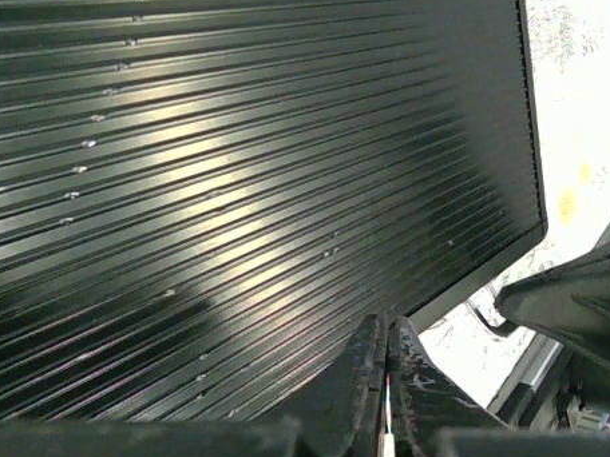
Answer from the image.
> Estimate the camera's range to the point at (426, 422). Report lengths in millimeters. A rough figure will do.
76 mm.
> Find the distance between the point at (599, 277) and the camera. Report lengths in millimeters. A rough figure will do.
248 mm.
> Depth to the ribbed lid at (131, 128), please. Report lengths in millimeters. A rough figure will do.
144 mm.
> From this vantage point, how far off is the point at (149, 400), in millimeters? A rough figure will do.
148 mm.
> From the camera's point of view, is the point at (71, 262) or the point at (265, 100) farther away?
The point at (265, 100).
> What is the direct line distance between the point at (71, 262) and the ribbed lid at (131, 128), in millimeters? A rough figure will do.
34 mm.
